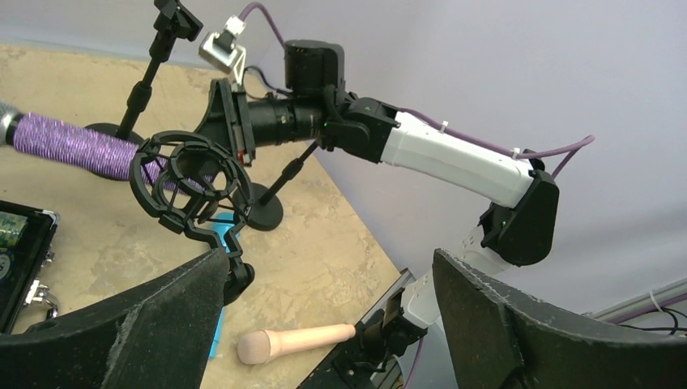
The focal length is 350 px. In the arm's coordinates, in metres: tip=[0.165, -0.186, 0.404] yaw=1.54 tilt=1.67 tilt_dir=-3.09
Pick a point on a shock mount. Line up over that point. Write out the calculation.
Shock mount: at (190, 182)
Where the gripper would land: below the image
Error right in the image: about -0.057 m
Error up in the image: about 0.101 m
Image right, in the arm's axes = (cos(yaw), sin(yaw)) = (cos(1.54), sin(1.54)) = (0.031, 1.000)
Image up, in the arm's axes = (-sin(yaw), cos(yaw)) = (-1.000, 0.031)
Move = error right * image right + error up * image up = -0.057 * (0.031, 1.000) + 0.101 * (-1.000, 0.031) = (-0.103, -0.054) m
Target = tip + move = (0.165, -0.186) + (-0.103, -0.054) = (0.062, -0.240) m
Distance to move = sqrt((-0.103)^2 + (-0.054)^2) = 0.116 m
Lined up before the move (within 0.02 m)? 0.116 >= 0.02, so no
